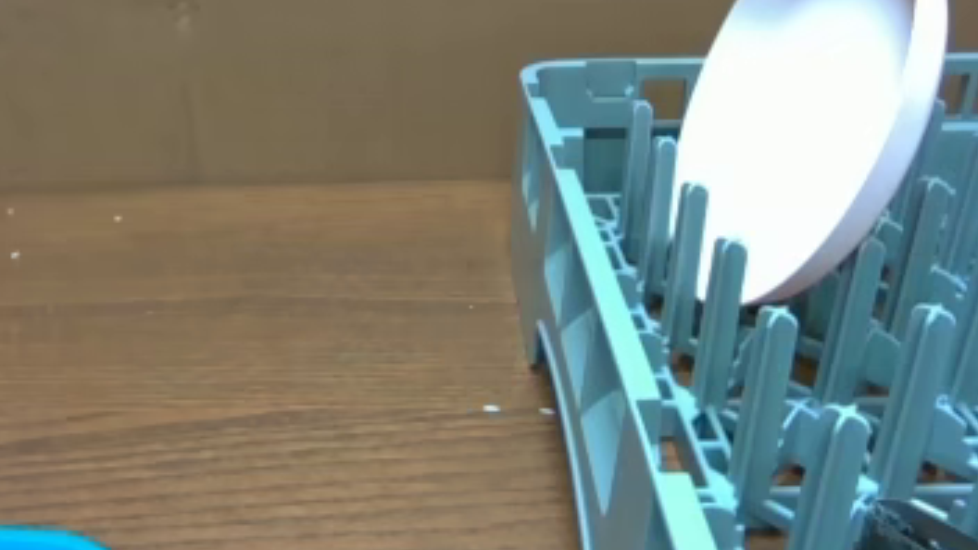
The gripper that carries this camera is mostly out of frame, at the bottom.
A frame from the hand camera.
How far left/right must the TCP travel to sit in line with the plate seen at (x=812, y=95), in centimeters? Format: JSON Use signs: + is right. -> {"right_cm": 18}
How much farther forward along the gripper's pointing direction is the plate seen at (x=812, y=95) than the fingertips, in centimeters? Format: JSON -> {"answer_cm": 33}
